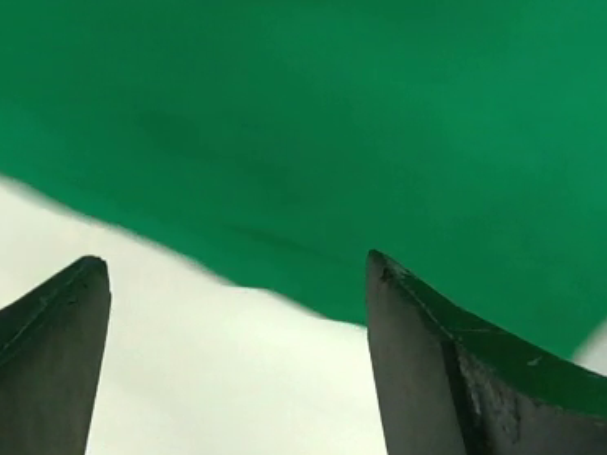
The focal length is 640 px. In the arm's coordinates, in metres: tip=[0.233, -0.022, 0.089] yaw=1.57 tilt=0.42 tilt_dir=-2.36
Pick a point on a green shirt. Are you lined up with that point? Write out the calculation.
Green shirt: at (319, 12)
Going straight down, the gripper lands at: (303, 133)
Gap right in the image ≈ 0.003 m
Gap up in the image ≈ 0.040 m
Image right, in the arm's axes = (cos(yaw), sin(yaw)) = (cos(1.57), sin(1.57)) = (0.001, 1.000)
Image up, in the arm's axes = (-sin(yaw), cos(yaw)) = (-1.000, 0.001)
Move = gap right × image right + gap up × image up = 0.003 × (0.001, 1.000) + 0.040 × (-1.000, 0.001) = (-0.040, 0.003) m
Target = tip + move = (0.233, -0.022) + (-0.040, 0.003) = (0.193, -0.019) m
Length of the move = √((-0.040)² + 0.003²) = 0.040 m
Lined up (within 0.02 m)? 0.040 ≥ 0.02, so no
